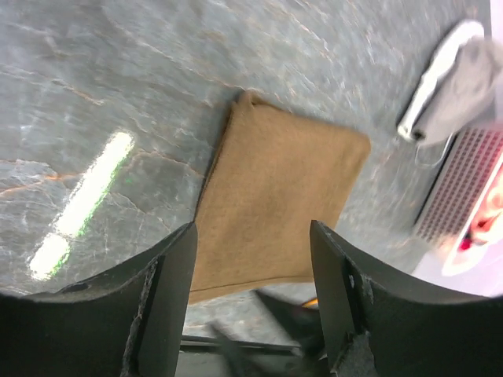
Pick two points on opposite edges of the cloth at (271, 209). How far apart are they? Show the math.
Real span ≈ 23.6 cm
Edges: (242, 290), (304, 118)
Span in pixels = sqrt((304 - 242)^2 + (290 - 118)^2) = 183 px
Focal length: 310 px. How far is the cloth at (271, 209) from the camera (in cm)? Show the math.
Distance = focal length * real span / span in pixels = 310 * 23.6 / 183 = 40.0 cm
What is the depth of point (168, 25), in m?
0.239
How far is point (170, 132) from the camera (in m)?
0.274
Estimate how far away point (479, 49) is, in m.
0.499
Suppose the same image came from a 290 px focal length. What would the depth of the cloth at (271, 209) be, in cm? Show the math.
Distance = focal length * real span / span in pixels = 290 * 23.6 / 183 = 37.4 cm
